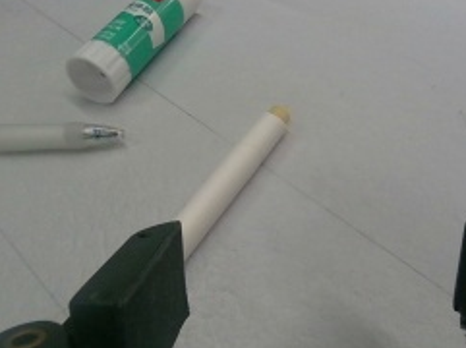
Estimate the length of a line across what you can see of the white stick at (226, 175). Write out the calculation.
True size ≈ 1.2 cm
Edges: (217, 168), (243, 189)
Size in the image = √((243 - 217)² + (189 - 168)²) = 33 px
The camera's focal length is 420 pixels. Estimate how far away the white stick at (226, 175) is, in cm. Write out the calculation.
Depth = focal length · true size / size in the image = 420 · 1.2 / 33 = 15.3 cm
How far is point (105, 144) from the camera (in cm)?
18.7
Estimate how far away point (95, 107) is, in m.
0.20
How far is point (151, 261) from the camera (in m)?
0.08
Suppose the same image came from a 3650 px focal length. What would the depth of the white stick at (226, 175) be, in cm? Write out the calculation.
Depth = focal length · true size / size in the image = 3650 · 1.2 / 33 = 132.7 cm
